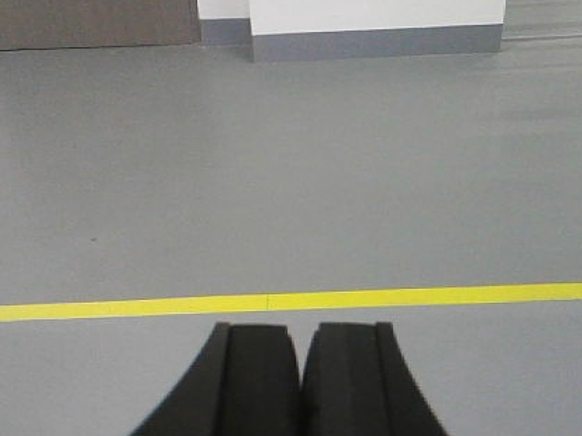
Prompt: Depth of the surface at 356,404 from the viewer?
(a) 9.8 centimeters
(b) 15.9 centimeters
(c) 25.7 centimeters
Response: (a) 9.8 centimeters

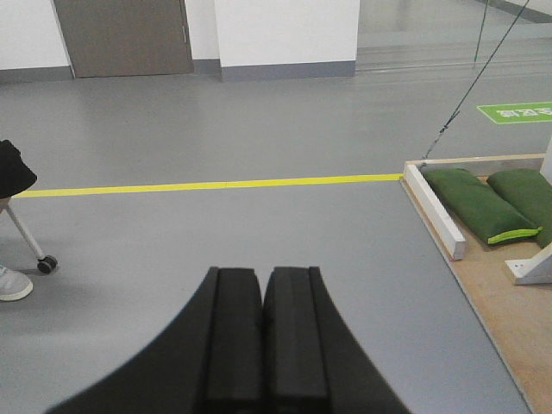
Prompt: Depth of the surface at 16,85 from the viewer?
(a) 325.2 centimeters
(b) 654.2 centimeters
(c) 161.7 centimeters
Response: (a) 325.2 centimeters

